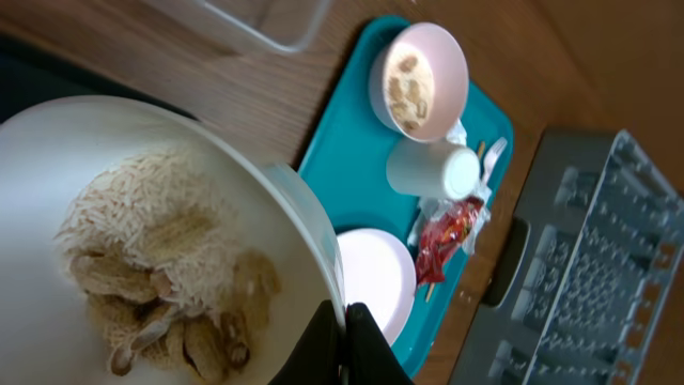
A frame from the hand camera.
(1) How far back from the lens is the held bowl @ (160, 214)?
Solution: Around 13.2 centimetres
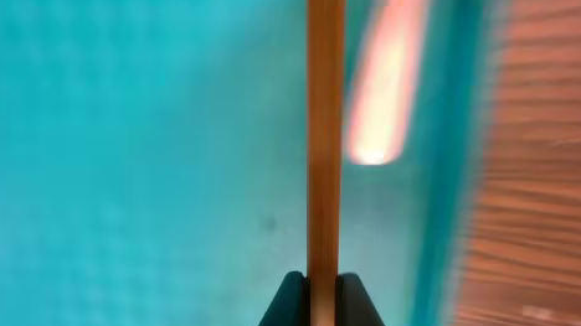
(2) How far back from the lens is pixel (4, 122)?
Solution: Around 21.8 centimetres
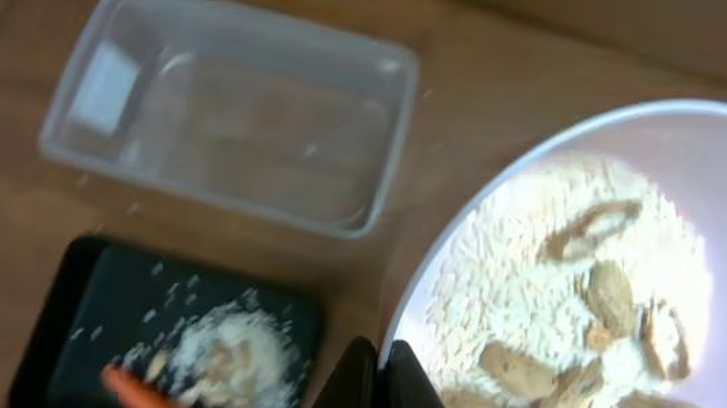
(3) How far back from the lens is pixel (40, 99)?
Solution: Around 52.4 centimetres
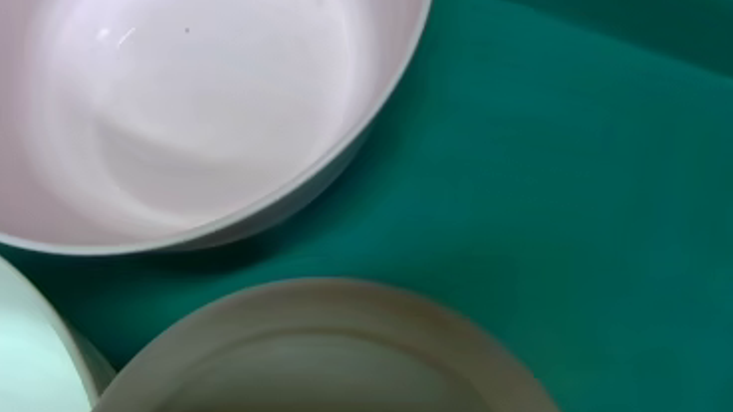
(4) How far back from the lens is the pink bowl @ (136, 58)?
Solution: Around 16.4 centimetres
